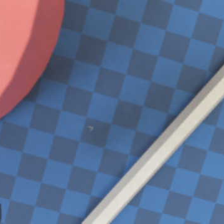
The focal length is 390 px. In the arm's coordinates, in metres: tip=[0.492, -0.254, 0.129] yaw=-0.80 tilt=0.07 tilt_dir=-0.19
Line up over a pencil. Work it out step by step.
Pencil: at (182, 127)
Where the gripper would land: (116, 178)
Error right in the image ≈ 0.021 m
Error up in the image ≈ 0.020 m
Image right, in the arm's axes = (cos(yaw), sin(yaw)) = (cos(-0.80), sin(-0.80)) = (0.697, -0.717)
Image up, in the arm's axes = (-sin(yaw), cos(yaw)) = (0.717, 0.697)
Move = error right × image right + error up × image up = 0.021 × (0.697, -0.717) + 0.020 × (0.717, 0.697) = (0.029, -0.001) m
Target = tip + move = (0.492, -0.254) + (0.029, -0.001) = (0.521, -0.255) m
Distance to move = √(0.029² + (-0.001)²) = 0.029 m
Lined up already (within 0.02 m)? 0.029 ≥ 0.02, so no
